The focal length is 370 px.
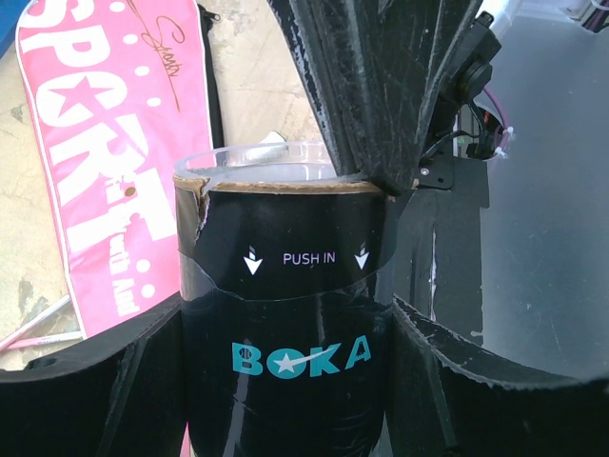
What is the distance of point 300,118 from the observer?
0.473 meters

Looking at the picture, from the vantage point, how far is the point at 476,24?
0.327 meters

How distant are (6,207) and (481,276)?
0.512m

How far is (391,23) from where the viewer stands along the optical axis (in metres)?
0.074

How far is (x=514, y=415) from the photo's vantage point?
0.170 ft

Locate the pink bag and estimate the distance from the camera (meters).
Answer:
[114, 143], 0.404 meters

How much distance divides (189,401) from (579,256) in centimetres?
43.4

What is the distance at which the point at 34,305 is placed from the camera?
1.160ft

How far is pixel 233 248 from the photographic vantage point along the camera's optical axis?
8.4 cm

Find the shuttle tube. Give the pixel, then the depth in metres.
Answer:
(284, 313), 0.086 metres

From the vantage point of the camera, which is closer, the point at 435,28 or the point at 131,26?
the point at 435,28

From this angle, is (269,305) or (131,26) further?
(131,26)

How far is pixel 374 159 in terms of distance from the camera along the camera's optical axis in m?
0.076

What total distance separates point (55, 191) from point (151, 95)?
157 mm

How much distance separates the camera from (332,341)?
9.0 centimetres

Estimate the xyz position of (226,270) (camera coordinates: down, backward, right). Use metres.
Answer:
(0.009, -0.086, -0.019)

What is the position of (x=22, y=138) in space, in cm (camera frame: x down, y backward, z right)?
(-11.2, -44.0, -34.6)

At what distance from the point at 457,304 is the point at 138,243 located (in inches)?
12.27

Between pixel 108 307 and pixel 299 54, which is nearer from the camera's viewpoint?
pixel 299 54
